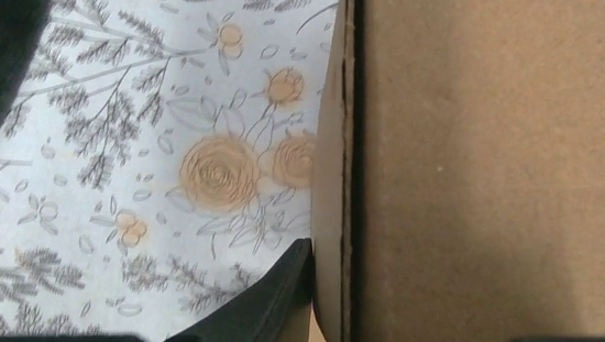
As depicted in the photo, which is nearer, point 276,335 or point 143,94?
point 276,335

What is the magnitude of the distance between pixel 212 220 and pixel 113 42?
4.03 inches

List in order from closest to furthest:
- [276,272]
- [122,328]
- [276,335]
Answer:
[276,335]
[276,272]
[122,328]

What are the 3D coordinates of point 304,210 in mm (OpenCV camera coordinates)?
(1, 21, 245)

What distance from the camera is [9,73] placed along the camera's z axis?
0.25m

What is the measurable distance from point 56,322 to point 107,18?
15.4 centimetres

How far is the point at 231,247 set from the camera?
9.63 inches

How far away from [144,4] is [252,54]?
0.194ft

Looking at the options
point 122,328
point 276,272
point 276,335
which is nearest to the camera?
point 276,335

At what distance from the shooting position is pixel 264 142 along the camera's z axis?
0.813 ft

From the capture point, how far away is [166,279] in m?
0.24

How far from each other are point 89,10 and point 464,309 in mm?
249

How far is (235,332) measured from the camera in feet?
0.26

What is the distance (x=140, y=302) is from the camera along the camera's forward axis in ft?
0.80

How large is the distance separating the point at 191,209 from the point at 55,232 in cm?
6.7

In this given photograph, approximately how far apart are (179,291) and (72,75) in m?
0.12

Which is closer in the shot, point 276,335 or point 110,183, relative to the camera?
point 276,335

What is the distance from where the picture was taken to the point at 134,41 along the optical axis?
0.25 metres

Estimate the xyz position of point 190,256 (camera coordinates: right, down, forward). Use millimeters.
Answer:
(-56, 44, 244)

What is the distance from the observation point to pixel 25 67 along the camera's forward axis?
0.25 metres

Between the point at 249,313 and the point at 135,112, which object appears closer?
the point at 249,313

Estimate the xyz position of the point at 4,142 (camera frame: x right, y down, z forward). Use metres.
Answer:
(-0.145, -0.014, 0.248)

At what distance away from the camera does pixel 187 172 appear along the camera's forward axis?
24.7 cm
